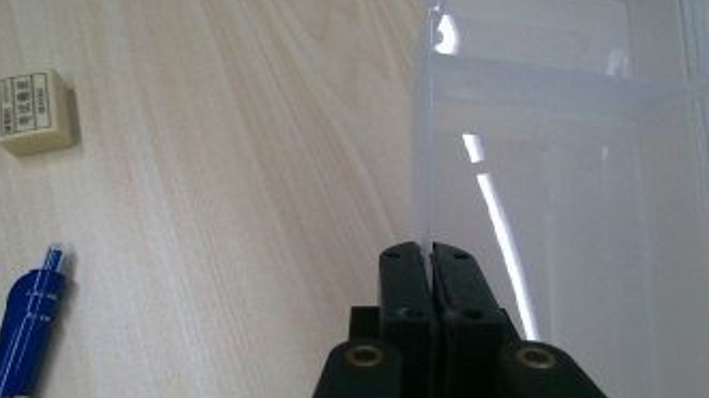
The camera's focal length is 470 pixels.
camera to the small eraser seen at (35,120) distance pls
182 millimetres

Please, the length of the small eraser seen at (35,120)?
33 millimetres

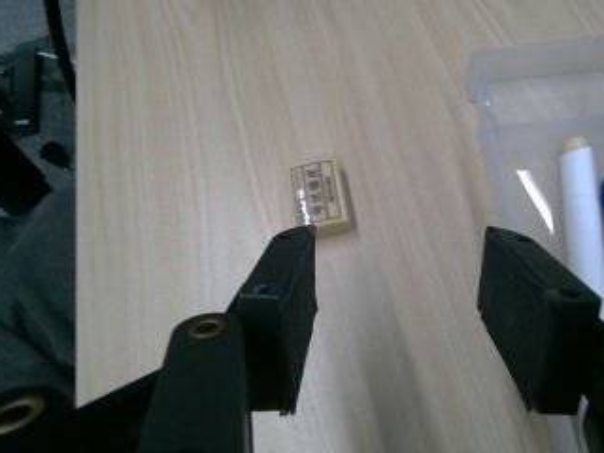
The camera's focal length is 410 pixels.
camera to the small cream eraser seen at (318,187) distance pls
169 millimetres

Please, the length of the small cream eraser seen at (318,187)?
32 millimetres

